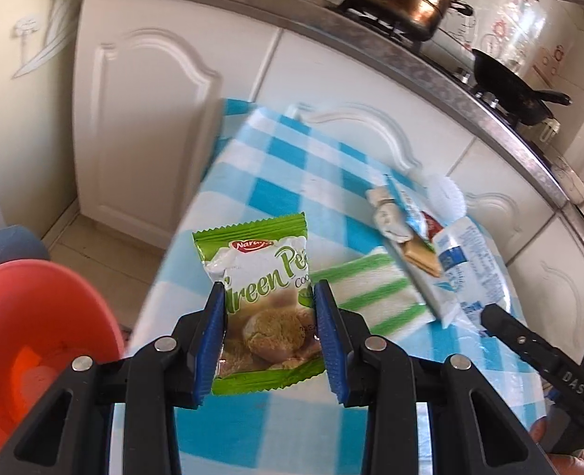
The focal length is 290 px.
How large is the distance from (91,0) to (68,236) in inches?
27.82

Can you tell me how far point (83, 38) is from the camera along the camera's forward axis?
13.66 inches

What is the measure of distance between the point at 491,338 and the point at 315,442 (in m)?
0.314

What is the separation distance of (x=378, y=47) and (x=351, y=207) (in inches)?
9.89

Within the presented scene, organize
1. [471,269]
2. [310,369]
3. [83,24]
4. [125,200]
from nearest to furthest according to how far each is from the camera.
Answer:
[310,369]
[471,269]
[83,24]
[125,200]

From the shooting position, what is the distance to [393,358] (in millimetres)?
73

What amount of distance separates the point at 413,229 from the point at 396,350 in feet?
0.918

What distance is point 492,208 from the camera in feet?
1.868

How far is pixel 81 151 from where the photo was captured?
0.539m

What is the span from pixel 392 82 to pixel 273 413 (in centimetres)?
48.3

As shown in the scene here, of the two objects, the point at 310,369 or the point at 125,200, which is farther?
the point at 125,200

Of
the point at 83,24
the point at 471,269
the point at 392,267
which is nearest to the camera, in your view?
the point at 471,269

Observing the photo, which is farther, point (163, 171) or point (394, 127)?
point (163, 171)

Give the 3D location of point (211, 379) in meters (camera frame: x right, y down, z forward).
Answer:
(-0.025, 0.046, 0.082)

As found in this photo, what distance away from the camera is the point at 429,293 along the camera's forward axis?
301mm

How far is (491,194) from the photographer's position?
1.780 feet

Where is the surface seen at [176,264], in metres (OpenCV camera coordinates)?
(-0.088, 0.022, 0.208)

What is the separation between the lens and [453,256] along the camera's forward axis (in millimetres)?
189

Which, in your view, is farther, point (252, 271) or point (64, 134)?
point (64, 134)

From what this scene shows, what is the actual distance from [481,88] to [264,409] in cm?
90.0

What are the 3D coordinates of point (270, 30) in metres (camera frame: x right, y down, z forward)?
(-0.029, -0.323, 0.366)

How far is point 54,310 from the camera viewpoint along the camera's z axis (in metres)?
0.256

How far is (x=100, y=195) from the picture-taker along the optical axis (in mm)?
635
